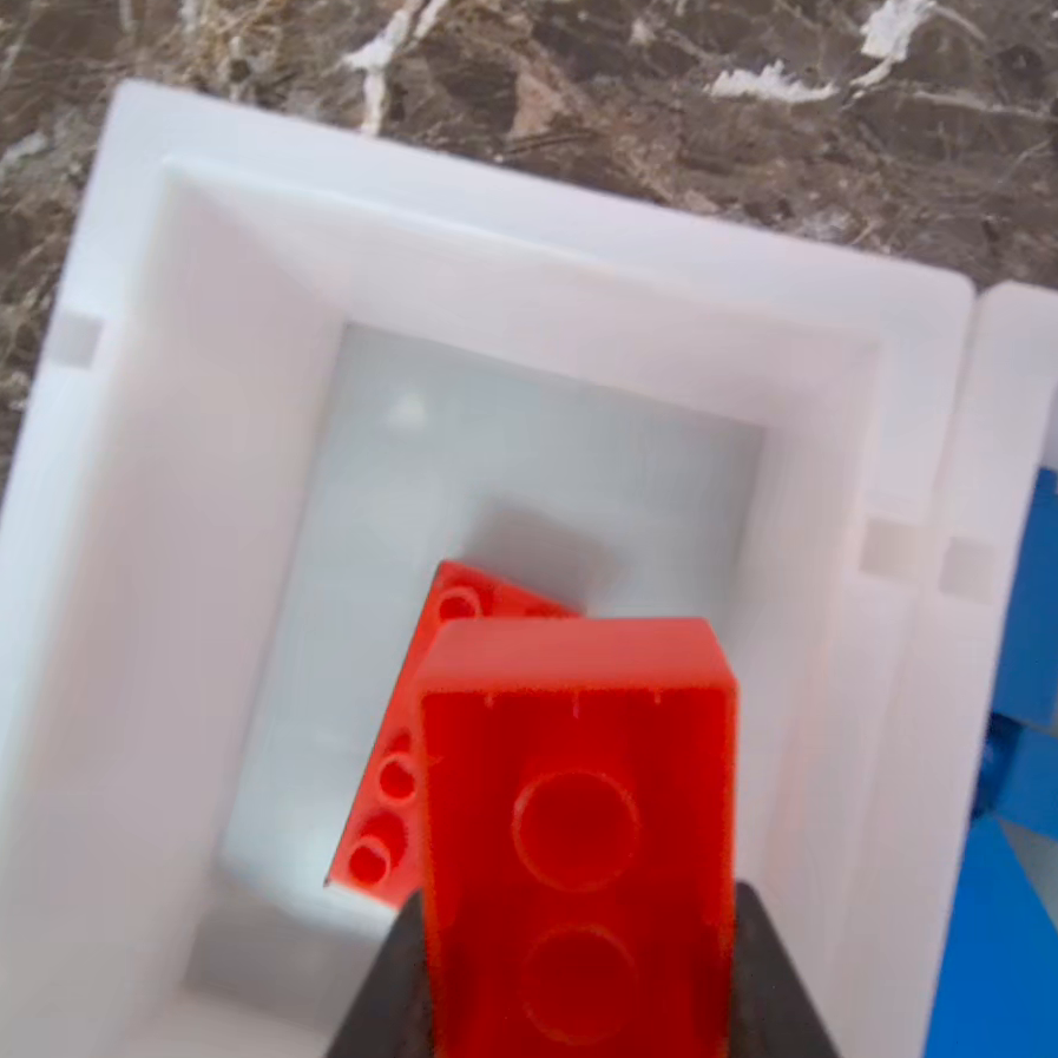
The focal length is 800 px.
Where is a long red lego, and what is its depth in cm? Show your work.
Position in the image: (573, 718)
Endpoints: (424, 903), (733, 903)
Apparent size = 733 - 424 = 309 px
Physical size ≈ 3.0 cm
Depth = focal length * physical size / apparent size = 800 * 3.0 / 309 = 7.8 cm
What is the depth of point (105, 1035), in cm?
14.2
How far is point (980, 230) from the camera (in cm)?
18.2
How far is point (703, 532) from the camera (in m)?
0.18
